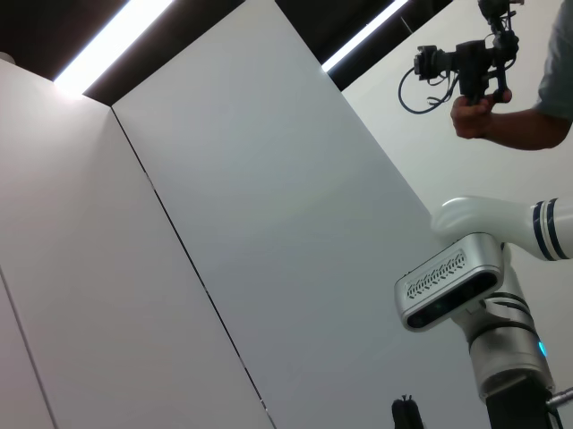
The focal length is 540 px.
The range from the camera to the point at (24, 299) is 64.4 cm.
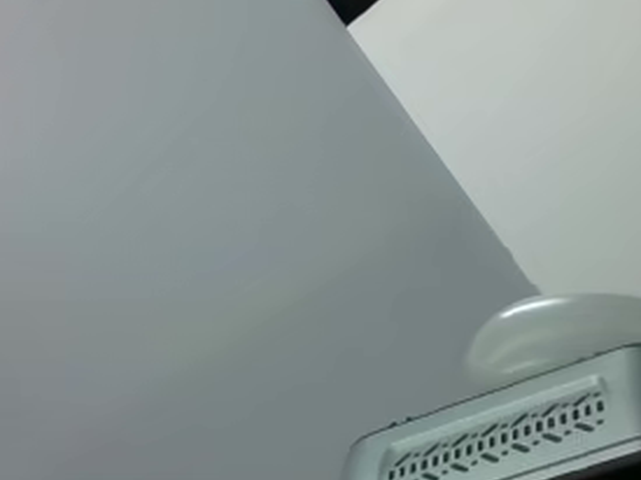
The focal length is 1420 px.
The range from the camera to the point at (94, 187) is 102.6 cm.
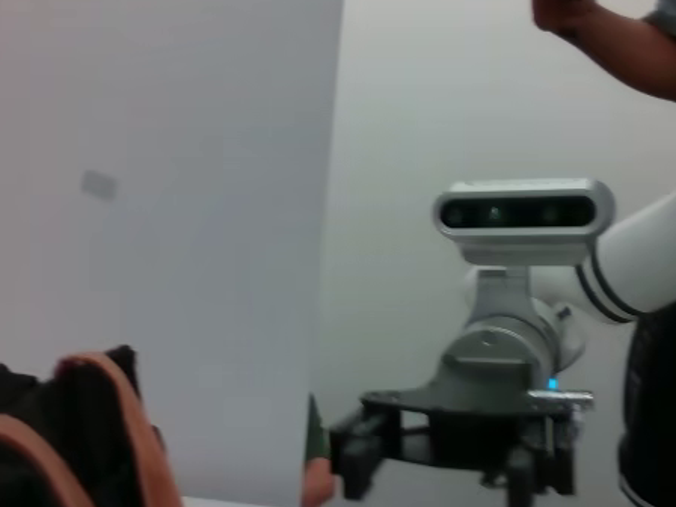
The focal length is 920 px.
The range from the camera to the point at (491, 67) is 223.5 cm.
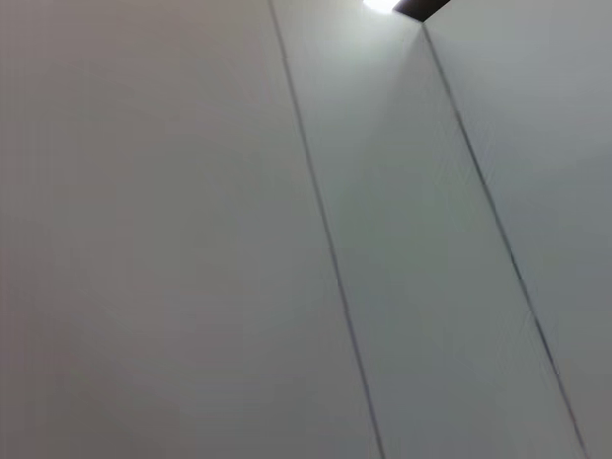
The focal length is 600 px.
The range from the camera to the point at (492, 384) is 86.3 cm.
